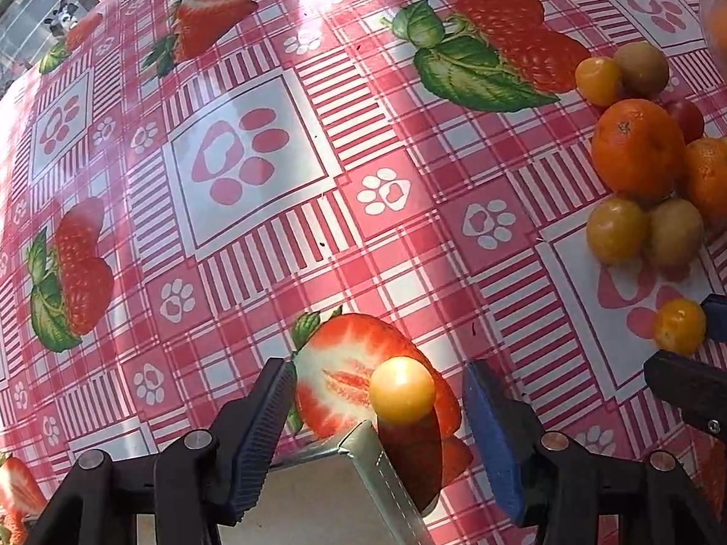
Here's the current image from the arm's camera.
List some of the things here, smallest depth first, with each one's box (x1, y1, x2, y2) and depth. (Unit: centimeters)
brown kiwi fruit: [644, 198, 705, 269], 10.3 cm
brown kiwi fruit: [614, 41, 670, 99], 11.7 cm

